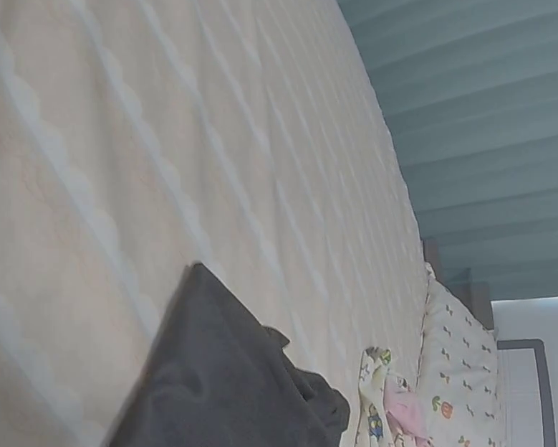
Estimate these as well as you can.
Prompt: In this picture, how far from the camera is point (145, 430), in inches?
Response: about 6.5 inches

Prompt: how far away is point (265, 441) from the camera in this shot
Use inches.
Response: about 10.3 inches

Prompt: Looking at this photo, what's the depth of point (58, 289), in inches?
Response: about 6.1 inches

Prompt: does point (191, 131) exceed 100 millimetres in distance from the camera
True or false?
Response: true

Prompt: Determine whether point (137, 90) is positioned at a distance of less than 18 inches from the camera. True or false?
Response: true

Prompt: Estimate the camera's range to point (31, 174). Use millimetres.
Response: about 155 millimetres

